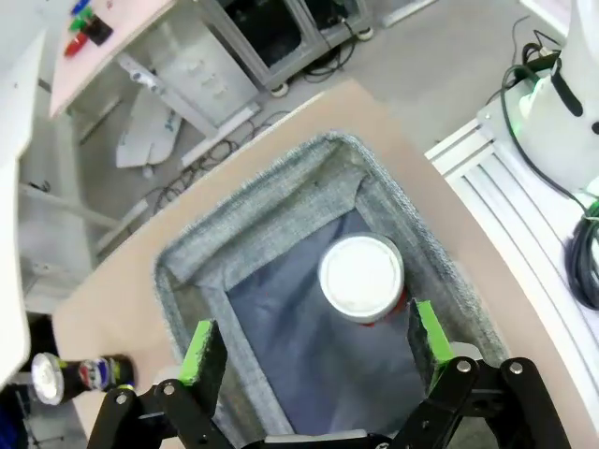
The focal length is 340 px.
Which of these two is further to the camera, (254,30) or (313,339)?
(254,30)

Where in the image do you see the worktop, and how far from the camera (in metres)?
(113,299), 0.409 metres

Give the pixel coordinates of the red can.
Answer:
(360, 277)

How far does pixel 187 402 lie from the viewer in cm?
9.3

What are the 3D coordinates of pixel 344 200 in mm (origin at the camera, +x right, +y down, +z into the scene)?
(42, -28, 318)

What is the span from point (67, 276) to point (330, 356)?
1606 millimetres

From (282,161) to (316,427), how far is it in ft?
0.791

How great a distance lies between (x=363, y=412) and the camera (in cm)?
26.9

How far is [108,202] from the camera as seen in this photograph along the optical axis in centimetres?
174.2

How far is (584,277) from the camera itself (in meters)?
0.315

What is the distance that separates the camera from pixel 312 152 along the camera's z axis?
273 millimetres

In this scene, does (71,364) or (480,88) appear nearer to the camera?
(71,364)

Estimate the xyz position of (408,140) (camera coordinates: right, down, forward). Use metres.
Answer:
(0.111, -0.091, 0.328)

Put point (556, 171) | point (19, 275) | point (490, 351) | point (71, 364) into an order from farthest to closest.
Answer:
point (19, 275), point (556, 171), point (71, 364), point (490, 351)

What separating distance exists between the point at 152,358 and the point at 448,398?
37.5 cm

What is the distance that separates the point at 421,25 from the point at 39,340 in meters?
2.604

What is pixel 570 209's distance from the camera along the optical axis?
360mm

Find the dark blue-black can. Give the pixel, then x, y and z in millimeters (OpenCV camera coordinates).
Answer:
(89, 373), at (-235, 161, 303)

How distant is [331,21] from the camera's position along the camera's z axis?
1279 millimetres

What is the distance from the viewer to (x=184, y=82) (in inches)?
50.38
